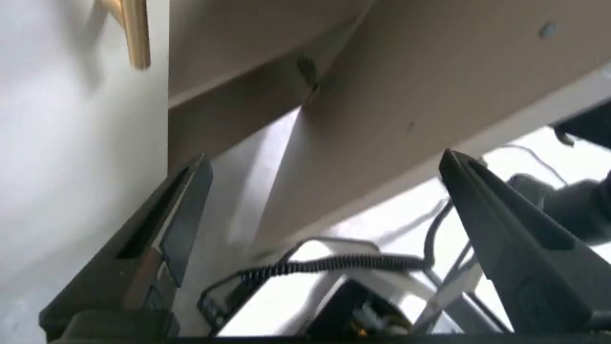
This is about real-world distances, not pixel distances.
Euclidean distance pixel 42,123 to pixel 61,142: 37 mm
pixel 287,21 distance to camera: 455 mm
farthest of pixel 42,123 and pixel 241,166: Pixel 241,166
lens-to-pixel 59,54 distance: 182 mm
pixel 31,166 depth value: 247 mm
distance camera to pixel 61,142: 250 mm
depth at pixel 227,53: 393 mm
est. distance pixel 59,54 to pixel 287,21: 336 mm
